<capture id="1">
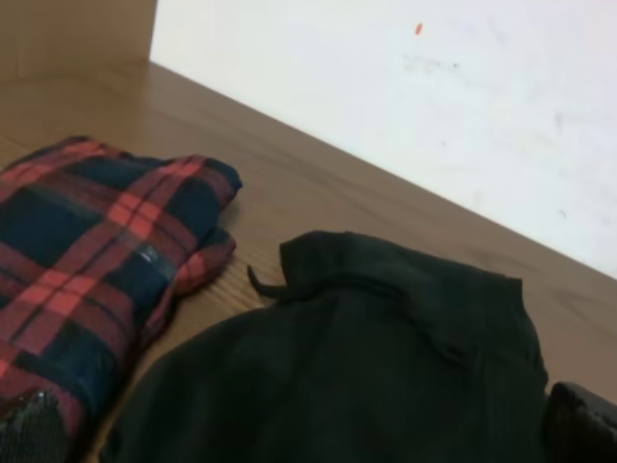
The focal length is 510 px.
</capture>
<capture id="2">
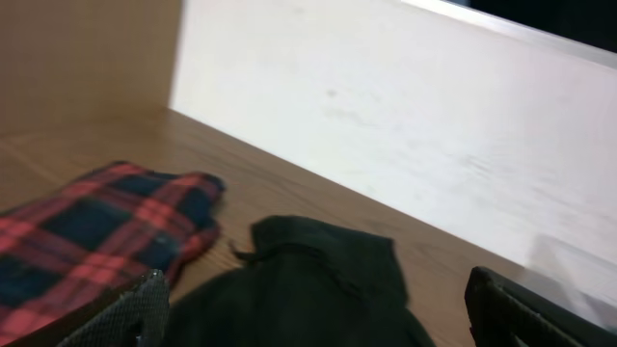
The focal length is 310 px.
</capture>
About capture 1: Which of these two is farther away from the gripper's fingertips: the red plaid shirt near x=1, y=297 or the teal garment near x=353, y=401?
the red plaid shirt
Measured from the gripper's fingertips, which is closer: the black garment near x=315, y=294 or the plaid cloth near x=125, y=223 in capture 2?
the black garment
